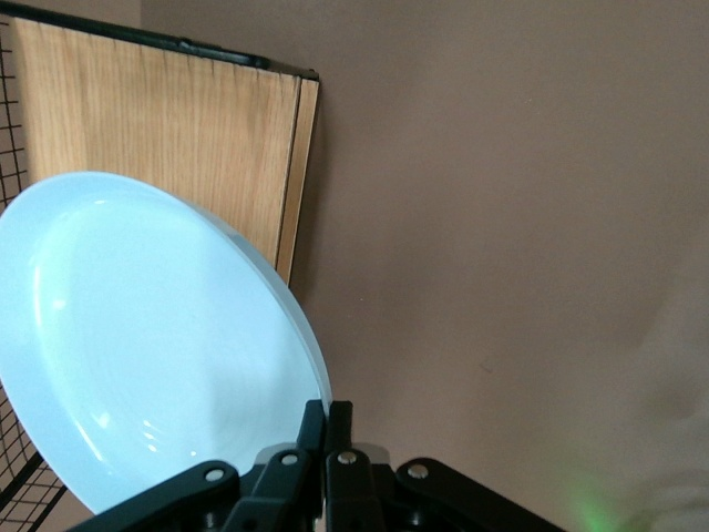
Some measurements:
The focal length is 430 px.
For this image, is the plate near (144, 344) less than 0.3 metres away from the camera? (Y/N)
Y
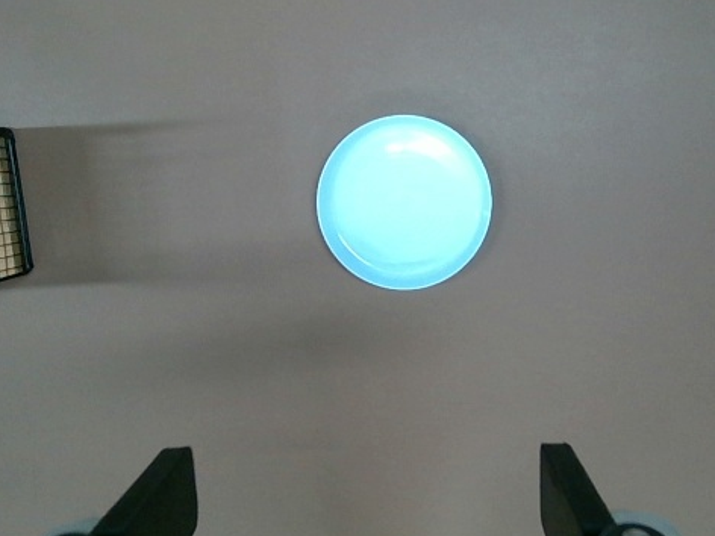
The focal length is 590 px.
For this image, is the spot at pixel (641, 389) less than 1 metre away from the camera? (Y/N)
Y
